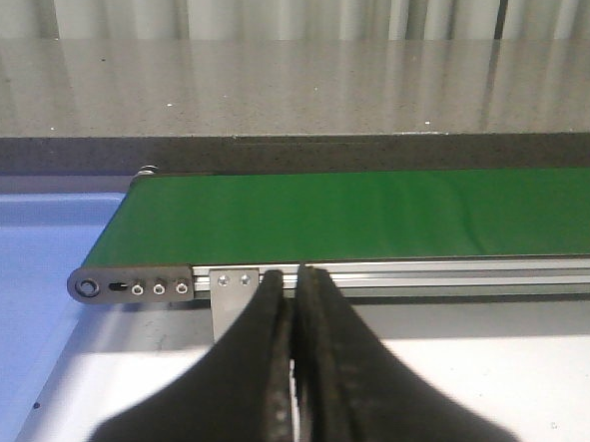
| the spot at 346,108 rearward offset from the spot at 86,345 | 22.0 cm. |
| less depth (the blue tray @ 28,275 vs the spot at 308,387) | The spot at 308,387. |
| the spot at 414,261 z-depth | 33.9 cm. |
| dist the blue tray @ 28,275 to the spot at 506,256 | 39.3 cm. |
| the spot at 399,229 camera depth | 37.3 cm. |
| farther from camera (the spot at 557,130 vs the spot at 506,256) | The spot at 557,130. |
| measured distance the spot at 308,387 to the spot at 86,345 | 31.8 cm. |
